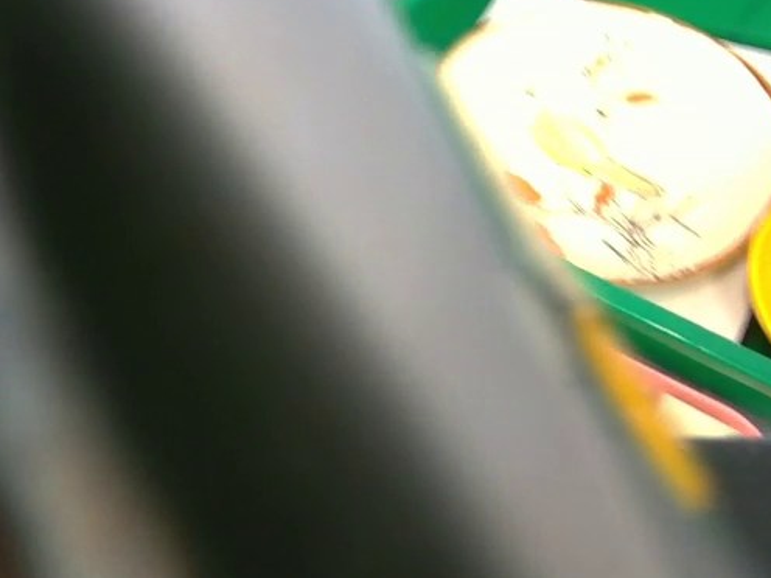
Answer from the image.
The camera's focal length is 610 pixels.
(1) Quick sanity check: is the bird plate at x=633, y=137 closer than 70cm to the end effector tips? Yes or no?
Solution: yes
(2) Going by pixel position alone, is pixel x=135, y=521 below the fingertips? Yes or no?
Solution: yes
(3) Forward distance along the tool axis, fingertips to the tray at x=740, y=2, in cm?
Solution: 26.7cm
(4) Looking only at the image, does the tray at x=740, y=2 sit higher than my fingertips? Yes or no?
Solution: yes
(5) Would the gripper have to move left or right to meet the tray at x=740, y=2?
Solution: right
